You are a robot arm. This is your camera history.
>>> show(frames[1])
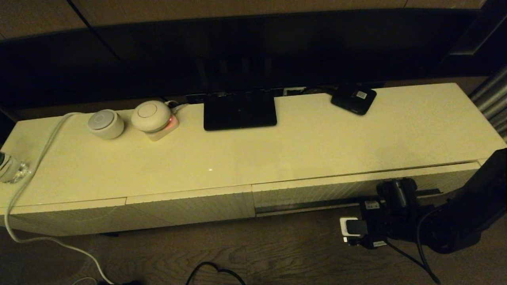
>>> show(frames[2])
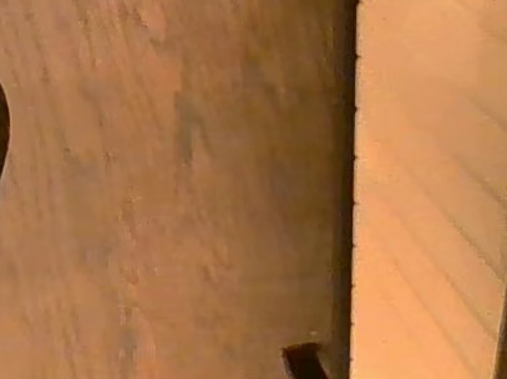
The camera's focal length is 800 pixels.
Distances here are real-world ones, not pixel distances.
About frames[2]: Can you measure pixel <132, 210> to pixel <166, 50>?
9.2 cm

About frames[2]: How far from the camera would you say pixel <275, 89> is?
41.7 cm

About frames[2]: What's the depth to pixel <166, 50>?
39.1 cm

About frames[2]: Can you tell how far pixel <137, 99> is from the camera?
40.0 cm

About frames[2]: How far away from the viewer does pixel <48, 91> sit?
38.6 cm

